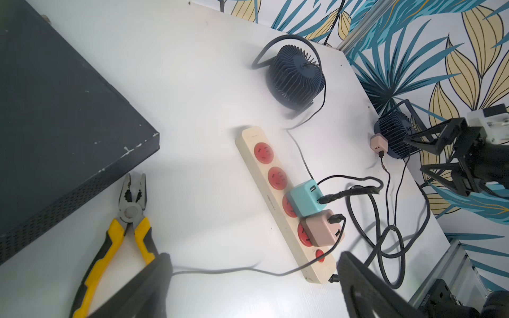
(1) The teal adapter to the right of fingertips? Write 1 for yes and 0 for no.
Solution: 1
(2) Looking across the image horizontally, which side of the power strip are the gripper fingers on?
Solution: Left
